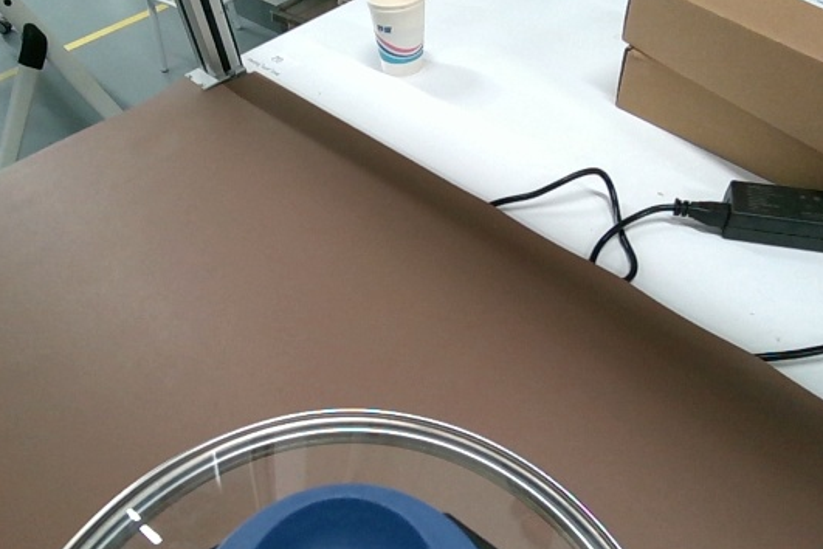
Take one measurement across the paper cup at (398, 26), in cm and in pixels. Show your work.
Actual size ~ 5.9 cm
Edge pixels: (374, 34), (423, 19)
Size in pixels = sqrt((423 - 374)**2 + (34 - 19)**2) = 51 px
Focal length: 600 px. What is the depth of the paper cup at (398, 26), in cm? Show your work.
Depth = focal length * actual size / size in pixels = 600 * 5.9 / 51 = 69.4 cm
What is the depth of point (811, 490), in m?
0.37
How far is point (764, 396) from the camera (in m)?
0.41
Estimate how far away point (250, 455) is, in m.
0.19
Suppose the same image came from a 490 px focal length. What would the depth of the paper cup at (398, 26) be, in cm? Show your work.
Depth = focal length * actual size / size in pixels = 490 * 5.9 / 51 = 56.7 cm
